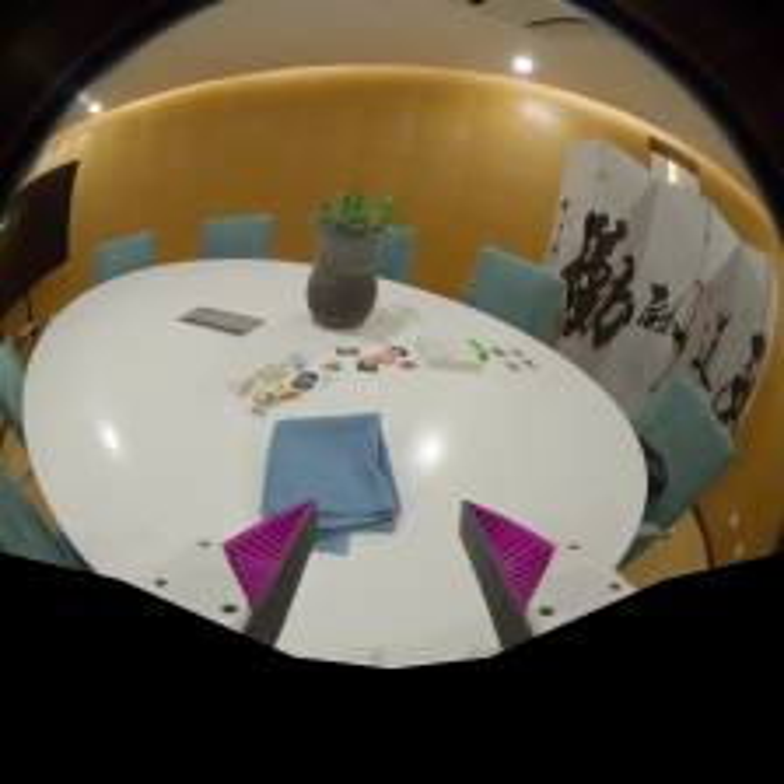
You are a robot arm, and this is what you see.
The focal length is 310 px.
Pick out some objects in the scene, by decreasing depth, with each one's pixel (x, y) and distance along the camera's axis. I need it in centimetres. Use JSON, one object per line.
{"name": "teal chair", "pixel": [393, 257], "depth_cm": 158.5}
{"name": "teal chair", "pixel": [250, 236], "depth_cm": 153.8}
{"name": "teal chair", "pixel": [516, 292], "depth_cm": 138.3}
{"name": "dark gray vase", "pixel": [341, 281], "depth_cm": 74.9}
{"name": "green potted plant", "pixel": [341, 281], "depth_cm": 74.9}
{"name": "blue folded cloth", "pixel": [337, 463], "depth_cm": 43.7}

